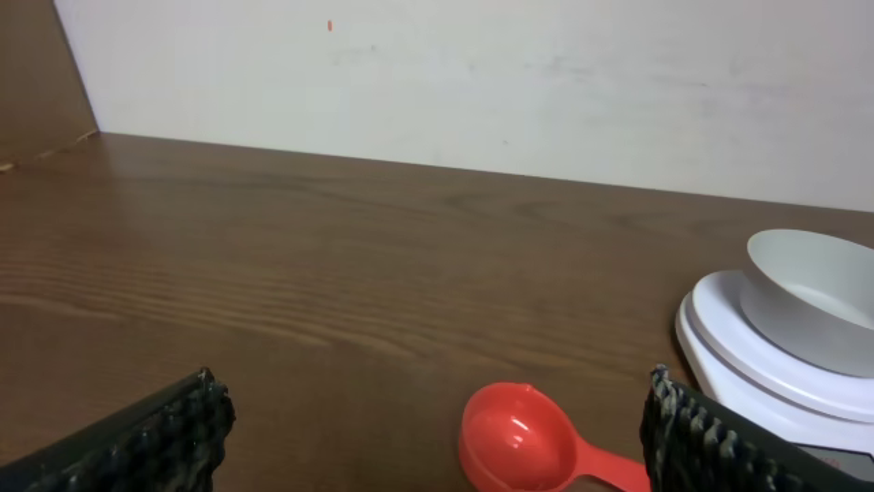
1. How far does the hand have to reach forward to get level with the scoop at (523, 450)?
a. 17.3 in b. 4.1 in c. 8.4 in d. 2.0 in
b.
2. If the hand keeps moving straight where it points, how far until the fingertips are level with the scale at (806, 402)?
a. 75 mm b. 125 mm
b.
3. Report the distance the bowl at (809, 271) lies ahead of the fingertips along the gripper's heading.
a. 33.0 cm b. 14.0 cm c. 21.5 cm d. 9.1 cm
c.
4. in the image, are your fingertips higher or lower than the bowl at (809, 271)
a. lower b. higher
a.
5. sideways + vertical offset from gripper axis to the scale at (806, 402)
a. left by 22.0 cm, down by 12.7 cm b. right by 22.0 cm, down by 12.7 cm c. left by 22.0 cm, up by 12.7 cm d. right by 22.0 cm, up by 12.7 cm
b.
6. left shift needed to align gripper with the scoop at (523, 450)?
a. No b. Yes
a.
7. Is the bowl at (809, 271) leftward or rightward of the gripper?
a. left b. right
b.
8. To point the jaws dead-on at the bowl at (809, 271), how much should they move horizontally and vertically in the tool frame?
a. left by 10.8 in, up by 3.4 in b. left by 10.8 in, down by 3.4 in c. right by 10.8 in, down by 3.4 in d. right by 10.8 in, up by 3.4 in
c.
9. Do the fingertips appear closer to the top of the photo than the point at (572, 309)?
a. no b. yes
a.
